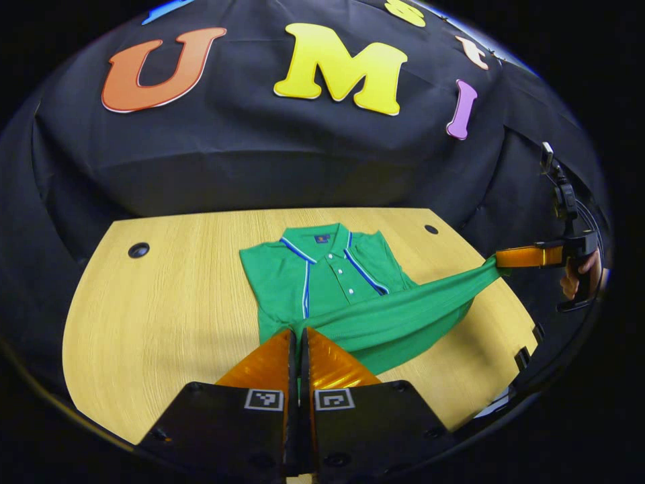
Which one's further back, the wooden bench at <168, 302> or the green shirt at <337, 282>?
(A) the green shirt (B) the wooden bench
(A)
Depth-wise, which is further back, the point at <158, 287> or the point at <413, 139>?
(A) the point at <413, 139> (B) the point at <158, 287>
(A)
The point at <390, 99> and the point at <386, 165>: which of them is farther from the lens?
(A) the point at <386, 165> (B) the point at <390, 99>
(A)
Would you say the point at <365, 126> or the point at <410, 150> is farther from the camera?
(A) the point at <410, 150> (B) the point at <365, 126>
(A)
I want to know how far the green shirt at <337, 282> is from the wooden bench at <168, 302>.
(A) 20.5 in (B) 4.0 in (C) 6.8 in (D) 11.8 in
(D)
